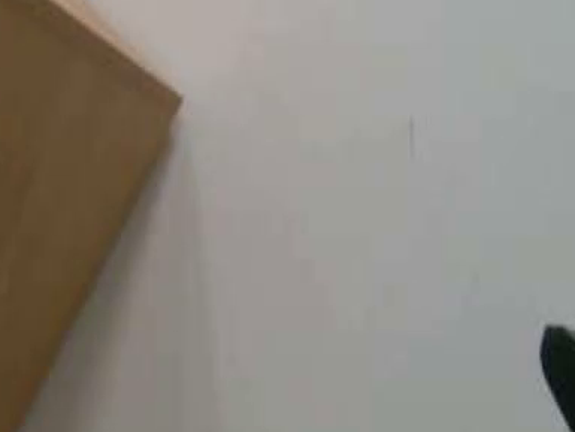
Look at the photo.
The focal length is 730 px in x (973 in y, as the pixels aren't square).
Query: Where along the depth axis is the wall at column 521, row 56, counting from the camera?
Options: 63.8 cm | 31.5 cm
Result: 63.8 cm
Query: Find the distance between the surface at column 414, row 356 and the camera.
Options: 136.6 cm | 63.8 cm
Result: 63.8 cm
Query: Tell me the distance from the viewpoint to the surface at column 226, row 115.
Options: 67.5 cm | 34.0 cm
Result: 67.5 cm
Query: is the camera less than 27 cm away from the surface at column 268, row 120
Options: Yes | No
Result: No
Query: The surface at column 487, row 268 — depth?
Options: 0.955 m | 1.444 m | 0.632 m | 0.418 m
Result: 0.632 m
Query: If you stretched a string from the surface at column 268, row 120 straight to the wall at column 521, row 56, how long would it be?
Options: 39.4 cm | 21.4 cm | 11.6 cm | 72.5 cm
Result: 21.4 cm
